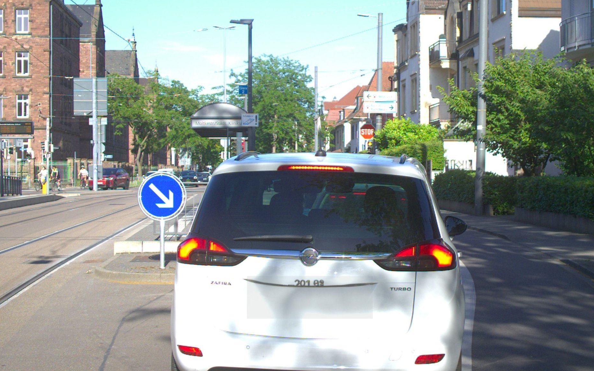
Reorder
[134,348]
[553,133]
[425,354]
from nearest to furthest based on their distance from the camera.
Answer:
[425,354], [134,348], [553,133]

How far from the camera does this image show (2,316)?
11453 mm

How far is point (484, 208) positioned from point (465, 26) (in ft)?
96.0

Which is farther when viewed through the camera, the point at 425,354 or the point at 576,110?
the point at 576,110

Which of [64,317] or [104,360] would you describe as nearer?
[104,360]

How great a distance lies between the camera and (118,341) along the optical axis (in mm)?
9693

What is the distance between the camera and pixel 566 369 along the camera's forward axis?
29.2 ft

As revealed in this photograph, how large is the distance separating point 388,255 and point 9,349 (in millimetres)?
4332

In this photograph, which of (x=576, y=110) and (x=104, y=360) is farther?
(x=576, y=110)

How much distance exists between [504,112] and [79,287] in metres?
23.0

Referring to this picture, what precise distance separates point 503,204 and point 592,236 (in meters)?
9.83

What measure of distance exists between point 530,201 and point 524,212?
60cm

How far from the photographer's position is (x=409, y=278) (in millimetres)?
6180

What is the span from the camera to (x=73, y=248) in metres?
21.0

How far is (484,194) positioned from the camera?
1414 inches

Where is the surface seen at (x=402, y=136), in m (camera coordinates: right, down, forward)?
(5.42, -2.51, 56.64)

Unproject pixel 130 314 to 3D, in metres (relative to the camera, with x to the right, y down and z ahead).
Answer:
(-1.74, 1.35, 11.53)

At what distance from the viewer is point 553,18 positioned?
49500 mm

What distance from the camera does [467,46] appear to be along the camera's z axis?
63.0m

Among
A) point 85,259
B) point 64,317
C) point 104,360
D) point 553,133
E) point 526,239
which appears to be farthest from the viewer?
point 553,133

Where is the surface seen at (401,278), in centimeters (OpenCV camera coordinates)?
(59, 52, 618)

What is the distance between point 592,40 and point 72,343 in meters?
32.2

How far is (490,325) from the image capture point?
442 inches
